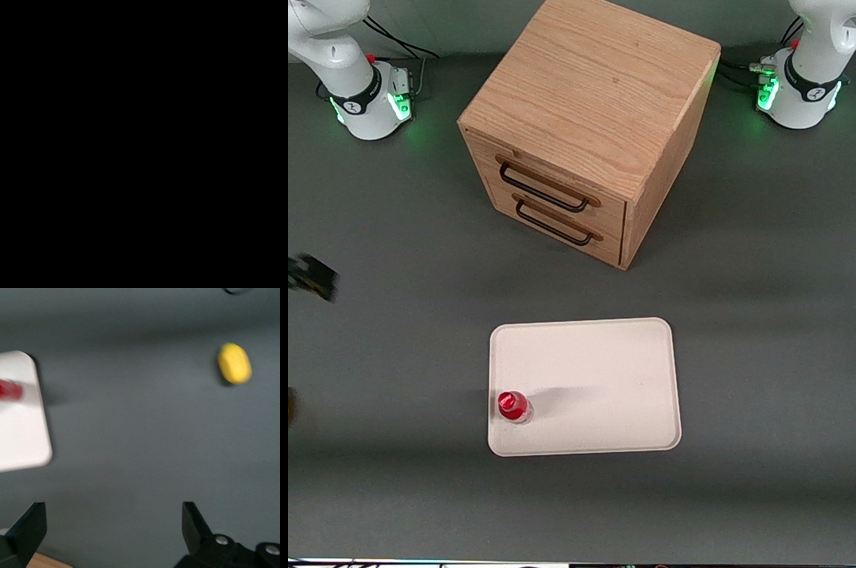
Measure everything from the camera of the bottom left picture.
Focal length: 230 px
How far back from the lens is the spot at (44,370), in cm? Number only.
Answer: 51.7
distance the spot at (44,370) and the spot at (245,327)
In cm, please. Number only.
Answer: 46.3
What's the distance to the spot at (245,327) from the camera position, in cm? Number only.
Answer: 52.5
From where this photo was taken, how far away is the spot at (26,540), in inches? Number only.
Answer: 4.4
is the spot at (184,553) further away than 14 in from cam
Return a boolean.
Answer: True
